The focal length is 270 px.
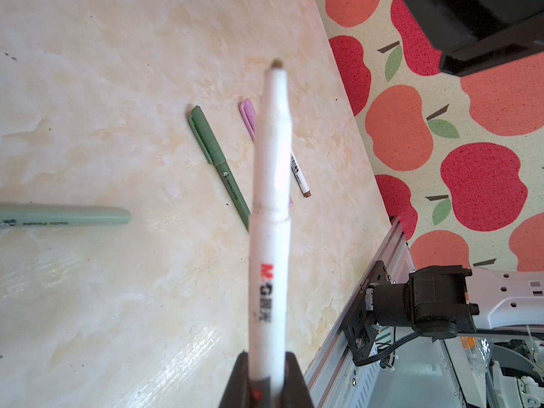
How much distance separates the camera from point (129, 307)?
7.46 inches

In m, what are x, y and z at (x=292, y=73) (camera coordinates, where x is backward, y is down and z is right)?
(-0.456, -0.204, 0.033)

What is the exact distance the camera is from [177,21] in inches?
11.39

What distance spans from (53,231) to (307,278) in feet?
0.91

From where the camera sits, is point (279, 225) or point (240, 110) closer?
point (279, 225)

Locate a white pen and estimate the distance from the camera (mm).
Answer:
(271, 226), 63 mm

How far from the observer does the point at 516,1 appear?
9.0 cm

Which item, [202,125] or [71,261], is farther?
[202,125]

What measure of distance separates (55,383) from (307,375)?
25.0 cm

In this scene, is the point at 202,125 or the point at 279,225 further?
the point at 202,125

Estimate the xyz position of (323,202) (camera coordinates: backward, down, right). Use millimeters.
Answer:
(-435, -3, 82)

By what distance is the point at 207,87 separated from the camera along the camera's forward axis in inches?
11.80

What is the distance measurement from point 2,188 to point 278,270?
0.19 metres

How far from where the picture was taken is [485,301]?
340 mm

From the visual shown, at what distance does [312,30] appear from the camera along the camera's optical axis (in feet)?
1.86

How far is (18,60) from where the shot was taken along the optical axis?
17.6 cm

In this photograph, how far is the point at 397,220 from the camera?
69.2cm

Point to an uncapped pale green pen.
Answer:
[48, 217]

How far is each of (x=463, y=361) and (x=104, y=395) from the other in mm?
902
